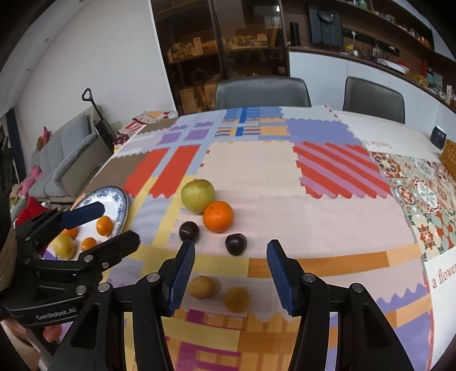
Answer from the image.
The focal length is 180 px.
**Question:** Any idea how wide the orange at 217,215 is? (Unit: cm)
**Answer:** Looks like 3.9 cm.

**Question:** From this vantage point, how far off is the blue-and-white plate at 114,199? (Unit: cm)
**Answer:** 30.6 cm from the camera.

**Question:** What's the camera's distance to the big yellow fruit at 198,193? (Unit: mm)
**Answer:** It's about 234 mm away.

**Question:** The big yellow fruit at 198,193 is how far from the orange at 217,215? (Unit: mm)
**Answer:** My estimate is 43 mm.

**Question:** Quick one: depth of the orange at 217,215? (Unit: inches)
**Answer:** Estimated at 8.5 in.

